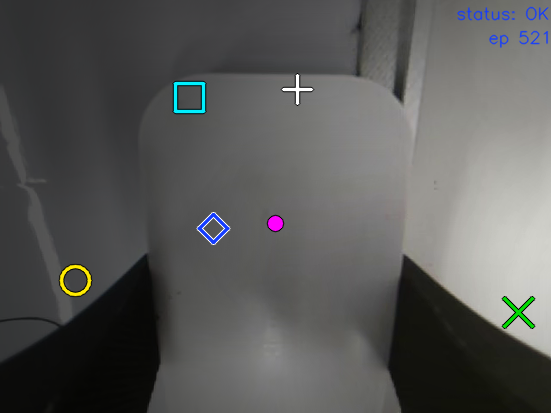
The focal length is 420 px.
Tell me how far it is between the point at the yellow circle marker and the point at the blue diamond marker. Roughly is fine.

0.08 m

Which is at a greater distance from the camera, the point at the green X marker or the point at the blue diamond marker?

the point at the green X marker

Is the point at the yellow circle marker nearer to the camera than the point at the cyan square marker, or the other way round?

the point at the cyan square marker

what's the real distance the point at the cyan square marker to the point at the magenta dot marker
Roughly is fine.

0.03 m

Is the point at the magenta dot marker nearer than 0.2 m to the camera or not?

yes

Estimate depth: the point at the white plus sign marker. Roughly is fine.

0.09 m

